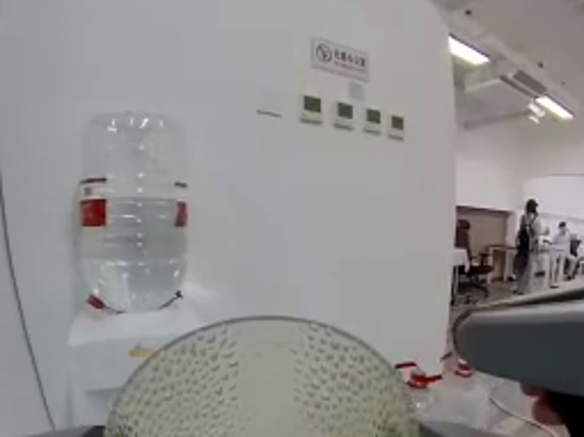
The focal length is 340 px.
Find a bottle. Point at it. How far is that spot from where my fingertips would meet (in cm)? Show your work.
Where the fingertips would meet: pixel (282, 408), depth ≈ 11.0 cm
Bottle: pixel (131, 191), depth ≈ 69.1 cm
Forward = object depth − fingertip depth = 69.1 − 11.0 = 58.1 cm
Right of the fingertips ≈ -27.3 cm
Down from the fingertips ≈ -17.7 cm
Total distance = √(forward² + right² + down²) = √(58.1² + (-27.3)² + (-17.7)²) = 66.6 cm
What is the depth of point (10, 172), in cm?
75.8
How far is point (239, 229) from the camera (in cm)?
105.6
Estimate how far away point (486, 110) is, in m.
4.676
